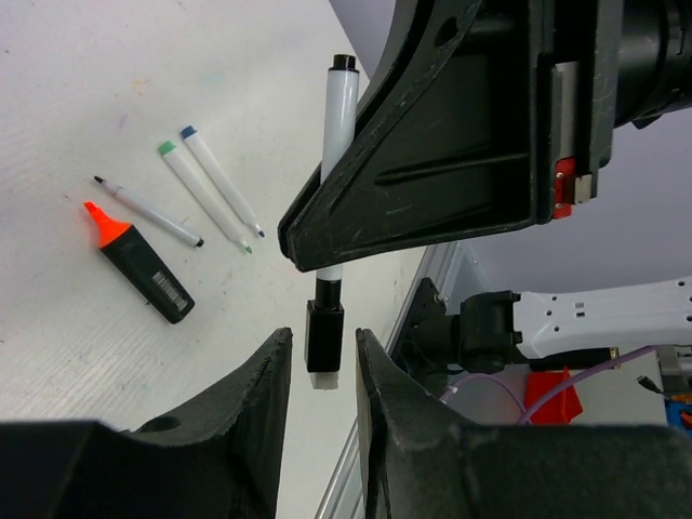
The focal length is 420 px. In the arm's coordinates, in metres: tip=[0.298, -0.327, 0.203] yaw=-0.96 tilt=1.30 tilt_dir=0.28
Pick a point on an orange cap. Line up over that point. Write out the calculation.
Orange cap: at (111, 229)
Going straight down, the gripper lands at: (329, 332)
Gap right in the image ≈ -0.014 m
Gap up in the image ≈ 0.083 m
Image right, in the arm's axes = (cos(yaw), sin(yaw)) = (cos(-0.96), sin(-0.96)) = (0.574, -0.819)
Image up, in the arm's axes = (-sin(yaw), cos(yaw)) = (0.819, 0.574)
Move = gap right · image right + gap up · image up = -0.014 · (0.574, -0.819) + 0.083 · (0.819, 0.574) = (0.060, 0.059) m
New position = tip + move = (0.298, -0.327) + (0.060, 0.059) = (0.358, -0.268) m
Distance to move = √(0.060² + 0.059²) = 0.084 m
Lined up to begin with (within 0.02 m)? 0.084 ≥ 0.02, so no
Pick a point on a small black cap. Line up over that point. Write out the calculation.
Small black cap: at (344, 62)
Going straight down, the gripper lands at: (329, 332)
Gap right in the image ≈ -0.037 m (measured in the arm's xy plane; from this camera angle, the point appears right of the landing spot)
Gap up in the image ≈ 0.070 m
Image right, in the arm's axes = (cos(yaw), sin(yaw)) = (cos(-0.96), sin(-0.96)) = (0.574, -0.819)
Image up, in the arm's axes = (-sin(yaw), cos(yaw)) = (0.819, 0.574)
Move = gap right · image right + gap up · image up = -0.037 · (0.574, -0.819) + 0.070 · (0.819, 0.574) = (0.036, 0.070) m
New position = tip + move = (0.298, -0.327) + (0.036, 0.070) = (0.334, -0.257) m
Distance to move = √(0.036² + 0.070²) = 0.079 m
Lined up to begin with (within 0.02 m)? 0.079 ≥ 0.02, so no
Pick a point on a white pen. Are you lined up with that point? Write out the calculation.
White pen: at (131, 199)
Going straight down, the gripper lands at: (329, 332)
Gap right in the image ≈ -0.002 m
Gap up in the image ≈ 0.112 m
Image right, in the arm's axes = (cos(yaw), sin(yaw)) = (cos(-0.96), sin(-0.96)) = (0.574, -0.819)
Image up, in the arm's axes = (-sin(yaw), cos(yaw)) = (0.819, 0.574)
Move = gap right · image right + gap up · image up = -0.002 · (0.574, -0.819) + 0.112 · (0.819, 0.574) = (0.091, 0.066) m
New position = tip + move = (0.298, -0.327) + (0.091, 0.066) = (0.389, -0.261) m
Distance to move = √(0.091² + 0.066²) = 0.112 m
Lined up (within 0.02 m)? 0.112 ≥ 0.02, so no
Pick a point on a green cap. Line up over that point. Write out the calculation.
Green cap: at (167, 146)
Going straight down, the gripper lands at: (329, 332)
Gap right in the image ≈ 0.018 m (measured in the arm's xy plane; from this camera angle, the point appears left of the landing spot)
Gap up in the image ≈ 0.165 m
Image right, in the arm's axes = (cos(yaw), sin(yaw)) = (cos(-0.96), sin(-0.96)) = (0.574, -0.819)
Image up, in the arm's axes = (-sin(yaw), cos(yaw)) = (0.819, 0.574)
Move = gap right · image right + gap up · image up = 0.018 · (0.574, -0.819) + 0.165 · (0.819, 0.574) = (0.145, 0.080) m
New position = tip + move = (0.298, -0.327) + (0.145, 0.080) = (0.443, -0.247) m
Distance to move = √(0.145² + 0.080²) = 0.166 m
Lined up to begin with (within 0.02 m)? 0.166 ≥ 0.02, so no
